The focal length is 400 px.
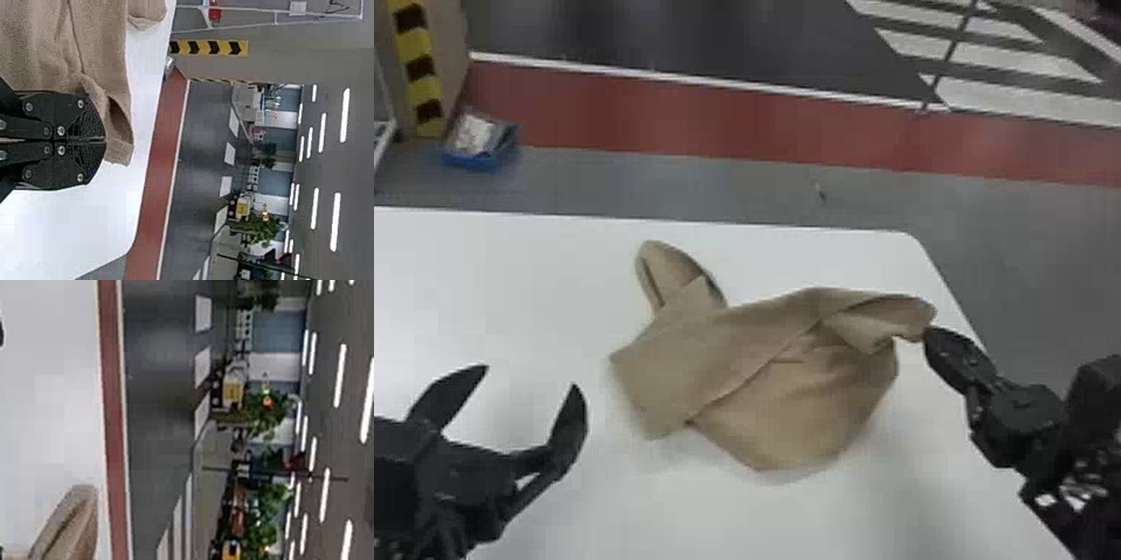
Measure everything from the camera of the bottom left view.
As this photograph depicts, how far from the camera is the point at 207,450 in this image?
7.579m

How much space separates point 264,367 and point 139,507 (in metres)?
11.880

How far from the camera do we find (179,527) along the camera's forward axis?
5559mm

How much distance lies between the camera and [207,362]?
7.832m

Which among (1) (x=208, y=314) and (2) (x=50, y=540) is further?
(1) (x=208, y=314)

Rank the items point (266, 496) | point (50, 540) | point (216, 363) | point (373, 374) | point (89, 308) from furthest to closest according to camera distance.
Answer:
point (266, 496)
point (216, 363)
point (373, 374)
point (89, 308)
point (50, 540)

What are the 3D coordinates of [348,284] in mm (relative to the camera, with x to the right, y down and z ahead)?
(3141, -2632, 8156)

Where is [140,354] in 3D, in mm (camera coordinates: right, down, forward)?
(-413, -573, 3545)

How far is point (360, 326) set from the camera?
711.9 cm

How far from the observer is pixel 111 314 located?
280.0cm

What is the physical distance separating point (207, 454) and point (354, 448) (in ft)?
8.098

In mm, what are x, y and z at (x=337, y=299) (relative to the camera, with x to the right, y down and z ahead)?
(3257, -2609, 9050)

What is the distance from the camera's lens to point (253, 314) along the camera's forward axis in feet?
47.064

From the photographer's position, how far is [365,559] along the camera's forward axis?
5.714 meters

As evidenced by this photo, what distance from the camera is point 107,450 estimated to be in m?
2.814

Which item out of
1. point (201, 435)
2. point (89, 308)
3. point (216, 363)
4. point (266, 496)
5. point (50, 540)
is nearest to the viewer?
point (50, 540)

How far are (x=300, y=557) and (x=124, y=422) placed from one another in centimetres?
879.9

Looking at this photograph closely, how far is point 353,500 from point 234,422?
2.936 m

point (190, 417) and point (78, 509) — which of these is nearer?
point (78, 509)

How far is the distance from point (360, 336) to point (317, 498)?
12.798ft

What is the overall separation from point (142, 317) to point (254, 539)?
7.855 metres

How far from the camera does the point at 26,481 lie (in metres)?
0.398
